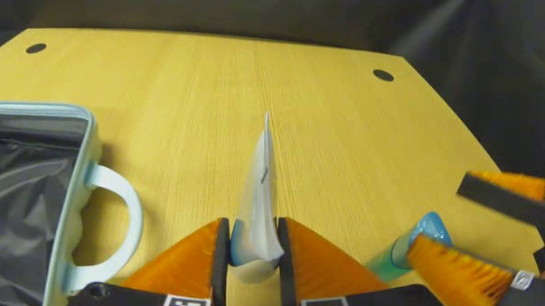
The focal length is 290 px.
* **the bare wooden table @ (241,81) observed depth:** 51.5cm
* **the spot at (483,98) observed depth:** 71.0cm
* **the spot at (290,216) observed depth:** 32.9cm
* **the spot at (53,286) observed depth:** 16.1cm
* **the spot at (89,23) observed depth:** 55.7cm
